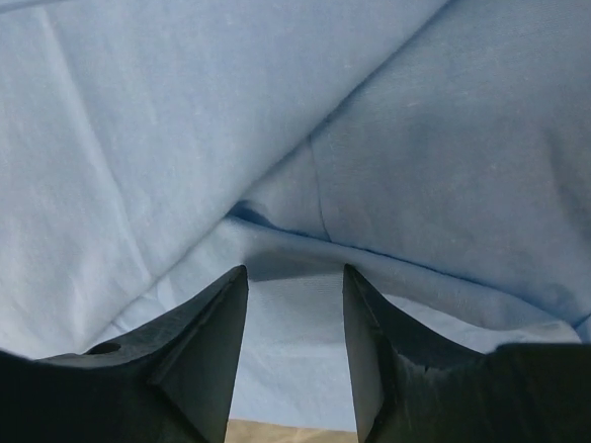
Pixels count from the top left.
Seen from the camera, the point at x=402, y=155 lies at a depth of 13.9 centimetres.
Looking through the camera, the point at x=544, y=47 is about 11.2 centimetres away.
Comparing the point at x=398, y=79 and the point at x=116, y=84, the smaller distance from the camera belongs to the point at x=398, y=79.
The point at x=326, y=284 is at a depth of 16.2 centimetres.
From the look of it, the point at x=41, y=112 is 16.2 centimetres from the camera.
Looking through the camera, the point at x=125, y=88 is about 15.1 centimetres away.
The 3D distance between the point at x=41, y=112 and the point at x=398, y=79 comes to 13.9 centimetres.
